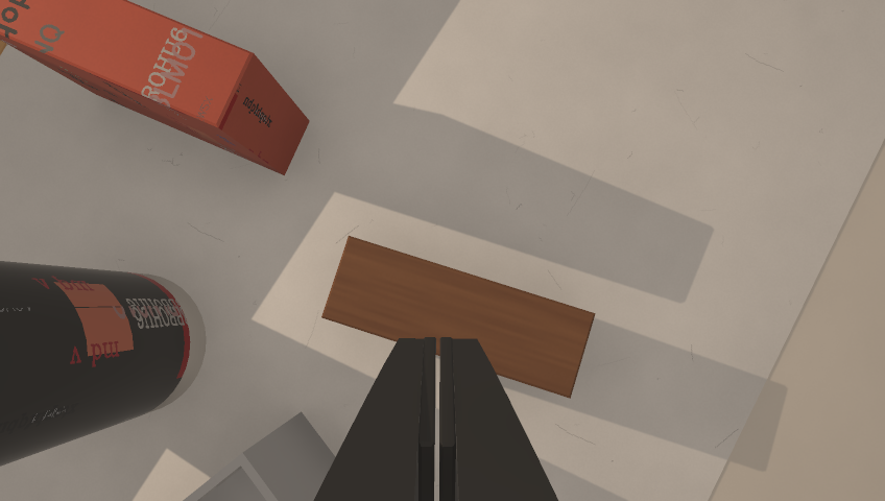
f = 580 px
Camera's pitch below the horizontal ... 85°
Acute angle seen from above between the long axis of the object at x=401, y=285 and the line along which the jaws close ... 17°
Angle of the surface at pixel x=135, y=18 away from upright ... 90°
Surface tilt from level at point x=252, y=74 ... 90°
